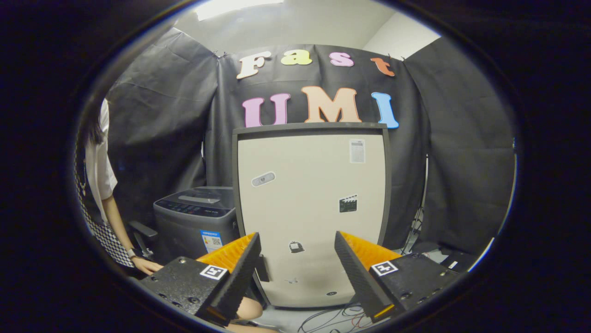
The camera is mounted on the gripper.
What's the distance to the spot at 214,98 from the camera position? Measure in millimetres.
748 mm, roughly.

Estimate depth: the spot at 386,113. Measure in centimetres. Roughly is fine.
Depth: 78 cm.

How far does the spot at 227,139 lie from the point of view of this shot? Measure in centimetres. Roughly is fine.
Maybe 79 cm.

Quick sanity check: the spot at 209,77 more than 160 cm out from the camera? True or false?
false

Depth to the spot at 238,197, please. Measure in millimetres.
Maybe 308 mm.

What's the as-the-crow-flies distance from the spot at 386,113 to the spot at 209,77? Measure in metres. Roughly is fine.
1.18 m

